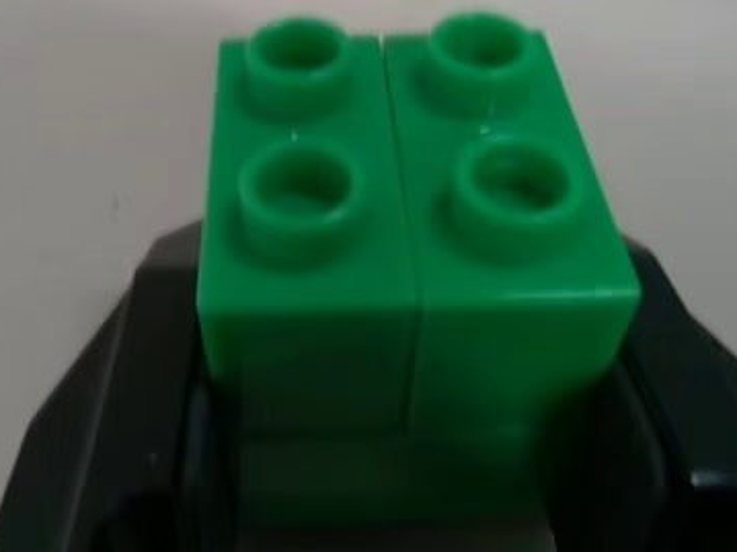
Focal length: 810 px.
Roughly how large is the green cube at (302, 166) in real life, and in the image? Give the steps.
True size: about 4.0 cm
Endpoints: (299, 19), (310, 431)
Size in pixels = sqrt((310 - 299)^2 + (431 - 19)^2) = 412 px
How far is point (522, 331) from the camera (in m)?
0.064
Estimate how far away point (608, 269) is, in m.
0.064
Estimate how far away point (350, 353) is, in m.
0.066
